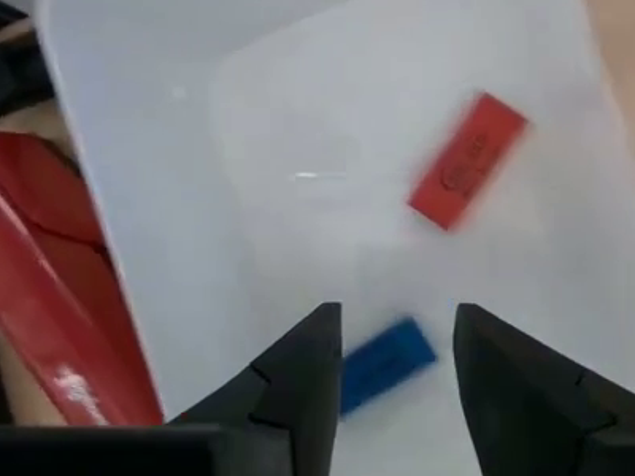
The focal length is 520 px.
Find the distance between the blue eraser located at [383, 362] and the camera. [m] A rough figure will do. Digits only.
0.19
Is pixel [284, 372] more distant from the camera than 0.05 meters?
Yes.
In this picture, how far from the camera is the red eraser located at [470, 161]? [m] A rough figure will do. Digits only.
0.18
